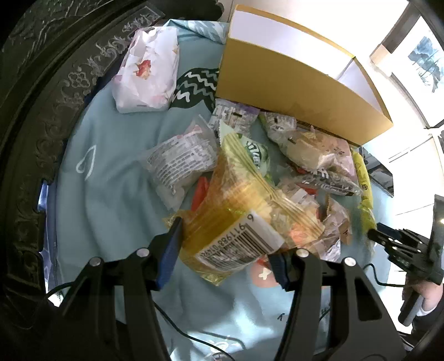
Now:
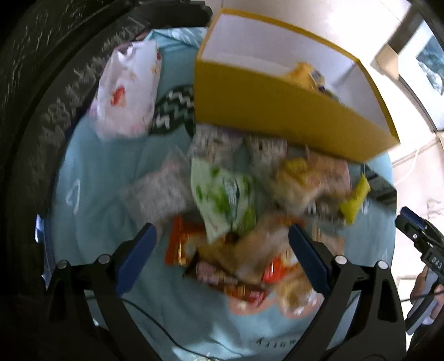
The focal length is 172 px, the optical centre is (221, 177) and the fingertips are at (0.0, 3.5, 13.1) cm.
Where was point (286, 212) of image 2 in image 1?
[300, 178]
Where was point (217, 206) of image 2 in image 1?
[243, 164]
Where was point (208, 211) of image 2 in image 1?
[234, 169]
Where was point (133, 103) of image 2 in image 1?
[157, 76]
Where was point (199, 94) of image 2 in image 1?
[226, 68]
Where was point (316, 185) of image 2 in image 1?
[327, 153]
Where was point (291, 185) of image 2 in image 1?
[308, 147]
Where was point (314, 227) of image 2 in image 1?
[325, 195]
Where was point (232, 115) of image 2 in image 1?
[250, 92]
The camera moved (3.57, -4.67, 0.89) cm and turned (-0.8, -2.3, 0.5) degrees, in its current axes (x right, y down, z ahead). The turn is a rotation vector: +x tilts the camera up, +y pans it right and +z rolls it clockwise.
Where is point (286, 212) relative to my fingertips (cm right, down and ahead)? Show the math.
In image 1: (300, 178)
Lens distortion: too large to triangulate
Estimated depth ≈ 18.5 cm
Right of the camera ≈ 7.5 cm
Down from the camera ≈ 4.0 cm
Offset = (right, down, depth) - fingertips = (7.5, 4.0, 18.5) - (0.0, 3.5, 13.1) = (7.5, 0.5, 5.4) cm
Between the fingers? no
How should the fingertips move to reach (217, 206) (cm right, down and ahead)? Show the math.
In image 1: (243, 164)
Lens distortion: small
Corrected for the turn = (243, 164) rotated by (0.8, 2.3, -0.5) degrees = (250, 161)
Parallax in y = 161 - 206 = -45 px
Pixels from centre = 161 - 177 = -16 px
Depth = (focal length · move down - pixels from centre · move ahead) / parallax = (172 · (-4.67) - (-16) · 0.89) / (-45) = (-803.24 - (-14.24)) / (-45) = -789 / (-45) = 17.5 cm
Right of the camera = (x - centre x) · depth / focal length = (217 - 221) · 17.5 / 172 = -0.4 cm
Down from the camera = (y - centre y) · depth / focal length = (206 - 177) · 17.5 / 172 = 3.0 cm
Offset = (right, down, depth) - fingertips = (-0.4, 3.0, 17.5) - (0.0, 3.5, 13.1) = (-0.4, -0.5, 4.4) cm
Between the fingers? no
